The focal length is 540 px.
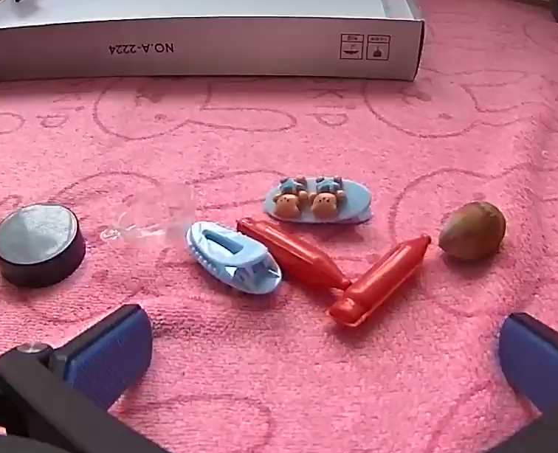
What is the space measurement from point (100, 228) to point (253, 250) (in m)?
0.07

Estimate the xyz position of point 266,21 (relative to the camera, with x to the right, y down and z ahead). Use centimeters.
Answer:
(-0.8, -10.6, 27.2)

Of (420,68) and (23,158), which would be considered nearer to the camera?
(23,158)

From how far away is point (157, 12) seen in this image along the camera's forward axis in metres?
0.38

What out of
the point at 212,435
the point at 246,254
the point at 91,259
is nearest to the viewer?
the point at 212,435

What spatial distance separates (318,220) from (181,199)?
57 millimetres

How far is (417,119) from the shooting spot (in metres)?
0.26

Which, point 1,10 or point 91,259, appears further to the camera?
point 1,10

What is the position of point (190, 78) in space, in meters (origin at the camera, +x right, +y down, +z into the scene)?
(-0.050, -0.081, 0.296)

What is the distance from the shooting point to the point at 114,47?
0.28 meters

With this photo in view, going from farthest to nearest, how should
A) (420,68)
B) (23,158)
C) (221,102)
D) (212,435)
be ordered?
(420,68) > (221,102) > (23,158) > (212,435)

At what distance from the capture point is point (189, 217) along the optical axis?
20.7 cm

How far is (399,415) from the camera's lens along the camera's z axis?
141mm

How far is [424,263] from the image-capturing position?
0.603 feet

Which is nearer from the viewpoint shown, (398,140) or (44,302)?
(44,302)

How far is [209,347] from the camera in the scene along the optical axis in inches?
6.34

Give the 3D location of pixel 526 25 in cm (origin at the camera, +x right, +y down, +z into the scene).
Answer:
(18.7, -15.2, 36.9)

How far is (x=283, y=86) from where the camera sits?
0.28 m

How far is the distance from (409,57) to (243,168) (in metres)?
0.12

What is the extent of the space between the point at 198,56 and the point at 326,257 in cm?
16.2

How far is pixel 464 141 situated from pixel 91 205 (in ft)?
0.55

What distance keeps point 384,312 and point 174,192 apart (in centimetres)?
9.9

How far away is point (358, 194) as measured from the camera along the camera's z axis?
7.67 inches
